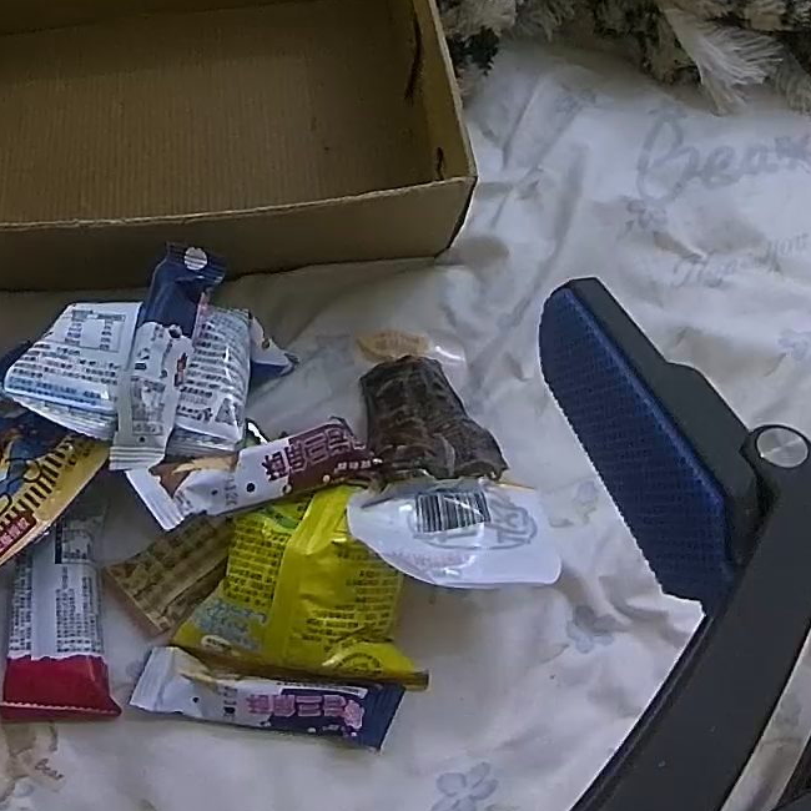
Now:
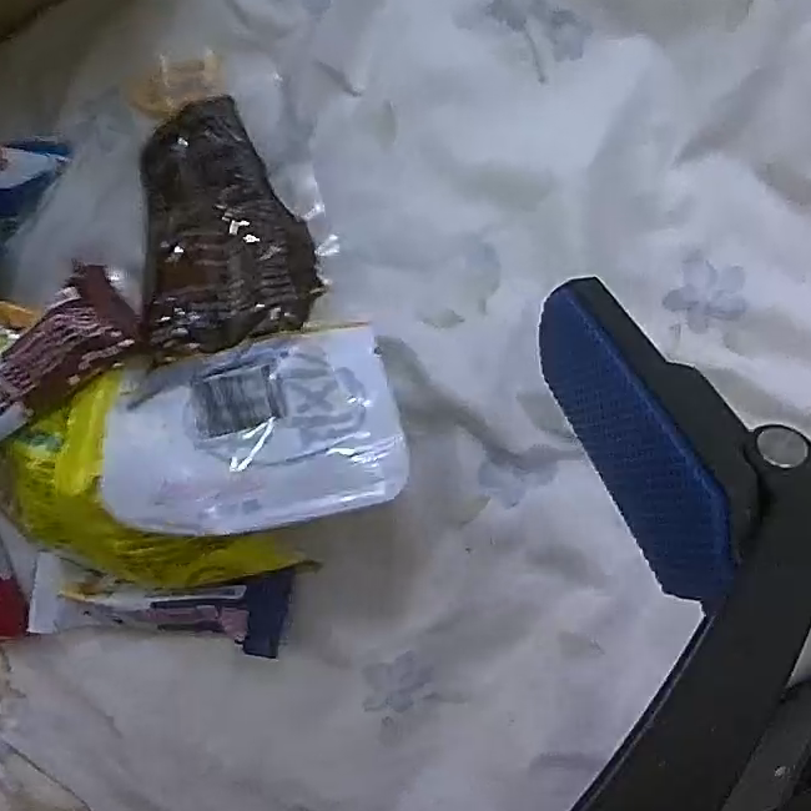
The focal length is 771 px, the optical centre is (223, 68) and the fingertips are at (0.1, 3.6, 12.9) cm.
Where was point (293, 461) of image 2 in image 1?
[492, 548]
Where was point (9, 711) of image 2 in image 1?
[26, 790]
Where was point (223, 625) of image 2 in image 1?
[344, 718]
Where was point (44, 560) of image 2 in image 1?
[160, 652]
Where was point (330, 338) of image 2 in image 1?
[513, 490]
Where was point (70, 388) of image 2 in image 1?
[319, 484]
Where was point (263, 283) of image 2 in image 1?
[476, 450]
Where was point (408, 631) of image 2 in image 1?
[485, 746]
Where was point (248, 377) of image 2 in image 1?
[464, 497]
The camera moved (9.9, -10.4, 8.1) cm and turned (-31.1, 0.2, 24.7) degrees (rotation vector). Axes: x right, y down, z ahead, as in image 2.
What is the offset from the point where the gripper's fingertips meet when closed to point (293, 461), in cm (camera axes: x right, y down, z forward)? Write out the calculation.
In image 1: (492, 548)
Lens distortion: too large to triangulate
Estimated depth ~ 15.7 cm
Right of the camera ~ 1.6 cm
Down from the camera ~ 8.8 cm
Offset = (right, down, depth) - fingertips = (1.6, 8.8, 15.7) - (0.1, 3.6, 12.9) = (1.5, 5.2, 2.8) cm
Between the fingers? no
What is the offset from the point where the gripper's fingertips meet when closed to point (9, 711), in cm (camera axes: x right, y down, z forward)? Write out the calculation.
In image 1: (26, 790)
Lens distortion: large, but it mostly cancels out here
With the camera's turn undone = (26, 790) rotated by (31.1, -0.2, -24.7) degrees = (236, 251)
Parallax in y = 251 - 711 = -460 px
Pixels from centre = 251 - 68 = 183 px
Depth = (focal length * move down - pixels from centre * move ahead) / parallax = (771 * (-10.4) - 183 * 8.1) / (-460) = (-8018.4 - 1482.3) / (-460) = -9500.7 / (-460) = 20.7 cm
Right of the camera ~ -8.1 cm
Down from the camera ~ 24.4 cm
Offset = (right, down, depth) - fingertips = (-8.1, 24.4, 20.7) - (0.1, 3.6, 12.9) = (-8.2, 20.8, 7.8) cm
Between the fingers? no
